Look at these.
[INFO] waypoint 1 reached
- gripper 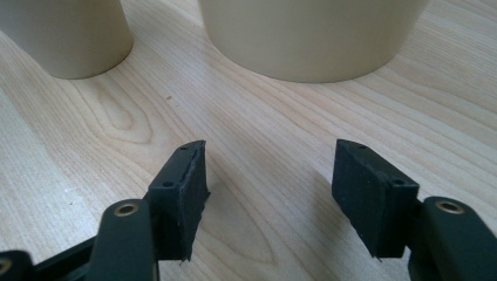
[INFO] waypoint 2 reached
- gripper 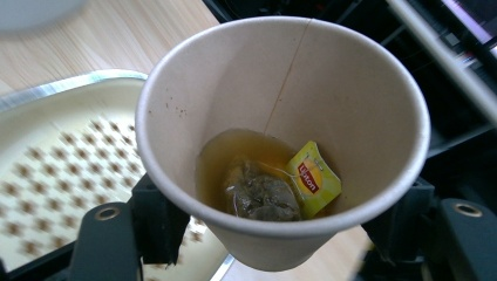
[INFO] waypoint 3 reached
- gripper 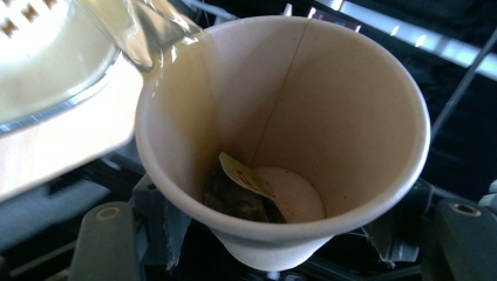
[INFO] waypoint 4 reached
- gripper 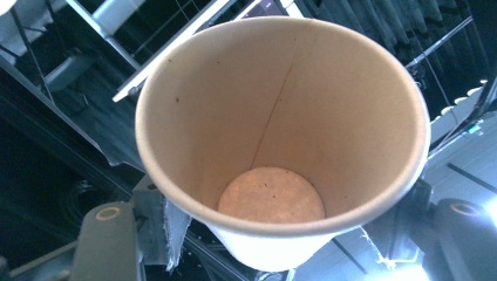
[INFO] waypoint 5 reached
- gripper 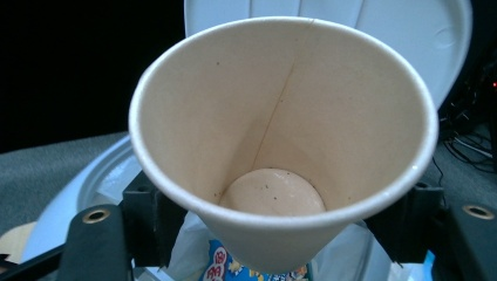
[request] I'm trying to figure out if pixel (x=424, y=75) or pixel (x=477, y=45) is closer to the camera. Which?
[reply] Pixel (x=424, y=75).
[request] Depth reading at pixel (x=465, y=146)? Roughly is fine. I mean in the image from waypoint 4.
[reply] 123 inches.
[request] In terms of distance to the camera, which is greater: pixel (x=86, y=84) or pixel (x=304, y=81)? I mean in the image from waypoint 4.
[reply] Pixel (x=86, y=84).
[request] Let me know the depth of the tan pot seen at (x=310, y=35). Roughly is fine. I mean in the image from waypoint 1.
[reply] 5 inches.
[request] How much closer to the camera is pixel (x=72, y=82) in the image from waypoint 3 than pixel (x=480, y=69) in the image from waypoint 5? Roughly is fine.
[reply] 50 inches.
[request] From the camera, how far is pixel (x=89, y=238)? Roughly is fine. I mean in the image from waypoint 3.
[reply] 2 inches.
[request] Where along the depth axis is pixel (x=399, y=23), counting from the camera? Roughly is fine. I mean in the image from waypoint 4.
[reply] 77 inches.
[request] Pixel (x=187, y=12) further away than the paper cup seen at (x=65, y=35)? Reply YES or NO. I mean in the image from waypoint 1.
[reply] YES.
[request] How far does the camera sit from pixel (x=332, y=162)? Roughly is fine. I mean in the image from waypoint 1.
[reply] 5 inches.
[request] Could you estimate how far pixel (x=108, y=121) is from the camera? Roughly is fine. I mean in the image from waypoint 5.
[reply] 50 inches.
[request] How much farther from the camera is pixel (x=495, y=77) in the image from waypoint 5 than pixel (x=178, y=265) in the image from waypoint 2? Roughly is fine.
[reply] 52 inches.
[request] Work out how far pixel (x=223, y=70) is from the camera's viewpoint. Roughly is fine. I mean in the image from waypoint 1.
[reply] 6 inches.
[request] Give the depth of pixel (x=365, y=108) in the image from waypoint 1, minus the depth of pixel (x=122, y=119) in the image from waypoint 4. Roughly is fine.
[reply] -77 inches.
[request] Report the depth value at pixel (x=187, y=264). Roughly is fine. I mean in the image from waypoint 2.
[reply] 6 inches.
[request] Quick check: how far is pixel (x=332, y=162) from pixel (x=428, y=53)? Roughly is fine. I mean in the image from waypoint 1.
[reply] 4 inches.
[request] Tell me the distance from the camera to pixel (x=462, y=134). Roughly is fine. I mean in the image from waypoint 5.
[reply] 66 inches.
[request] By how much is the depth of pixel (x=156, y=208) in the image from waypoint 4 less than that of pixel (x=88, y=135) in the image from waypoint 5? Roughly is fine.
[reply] 48 inches.
